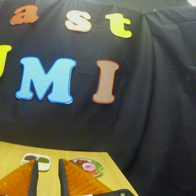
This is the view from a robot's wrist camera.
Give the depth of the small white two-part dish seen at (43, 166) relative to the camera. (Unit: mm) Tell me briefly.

Estimated at 568 millimeters.

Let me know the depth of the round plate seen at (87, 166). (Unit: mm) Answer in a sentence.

The round plate seen at (87, 166) sits about 634 millimeters away.

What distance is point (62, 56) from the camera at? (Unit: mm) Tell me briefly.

797 millimeters.

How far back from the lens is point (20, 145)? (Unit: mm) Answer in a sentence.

It's 753 millimeters away.

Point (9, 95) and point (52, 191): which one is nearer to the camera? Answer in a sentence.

Point (52, 191) sits closer.

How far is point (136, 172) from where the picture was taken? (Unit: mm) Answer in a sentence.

I'd estimate 823 millimeters.

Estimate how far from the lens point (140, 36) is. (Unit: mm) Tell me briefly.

944 millimeters from the camera.

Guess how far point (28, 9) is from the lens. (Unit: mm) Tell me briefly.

736 millimeters from the camera.

